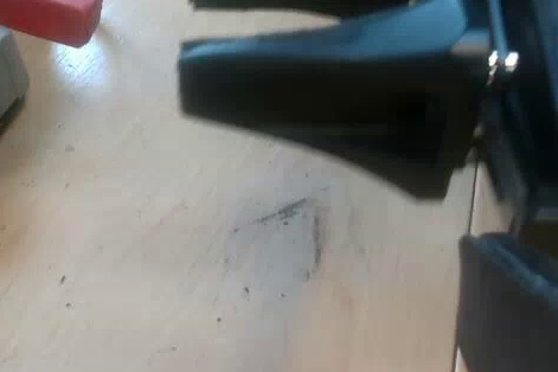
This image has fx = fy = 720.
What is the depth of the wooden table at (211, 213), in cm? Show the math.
Real span ≈ 25.1 cm
Opposite edges: (21, 111), (453, 344)
Span in pixels = √((453 − 21)² + (344 − 111)²) = 491 px
Distance = focal length × real span ÷ span in pixels = 720 × 25.1 ÷ 491 = 36.8 cm
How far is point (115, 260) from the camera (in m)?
0.34
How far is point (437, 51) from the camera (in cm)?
16.4
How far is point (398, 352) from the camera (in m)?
0.32
